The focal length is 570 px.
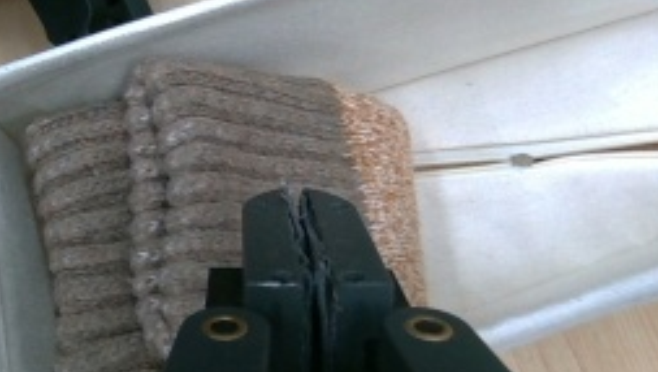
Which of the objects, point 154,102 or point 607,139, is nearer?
point 154,102

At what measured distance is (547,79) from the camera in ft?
0.864

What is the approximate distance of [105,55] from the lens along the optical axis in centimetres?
14.7

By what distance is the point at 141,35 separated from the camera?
14.7 centimetres

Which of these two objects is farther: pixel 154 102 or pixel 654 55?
pixel 654 55

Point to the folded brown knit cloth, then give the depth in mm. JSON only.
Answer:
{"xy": [217, 212], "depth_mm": 156}

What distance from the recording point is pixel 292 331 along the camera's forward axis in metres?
0.078

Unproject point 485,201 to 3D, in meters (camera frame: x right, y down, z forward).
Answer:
(0.063, 0.007, 0.244)

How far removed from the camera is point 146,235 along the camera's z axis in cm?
15.2

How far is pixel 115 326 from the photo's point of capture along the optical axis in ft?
0.489

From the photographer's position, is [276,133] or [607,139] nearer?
[276,133]

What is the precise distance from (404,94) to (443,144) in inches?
1.06

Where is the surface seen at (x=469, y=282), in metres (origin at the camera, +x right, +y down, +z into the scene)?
(0.055, 0.039, 0.236)

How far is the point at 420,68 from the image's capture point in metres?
0.242

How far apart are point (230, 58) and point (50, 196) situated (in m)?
0.069

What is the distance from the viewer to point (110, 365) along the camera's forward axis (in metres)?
0.144

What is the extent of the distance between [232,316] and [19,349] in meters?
0.087

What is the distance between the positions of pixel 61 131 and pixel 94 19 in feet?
0.158
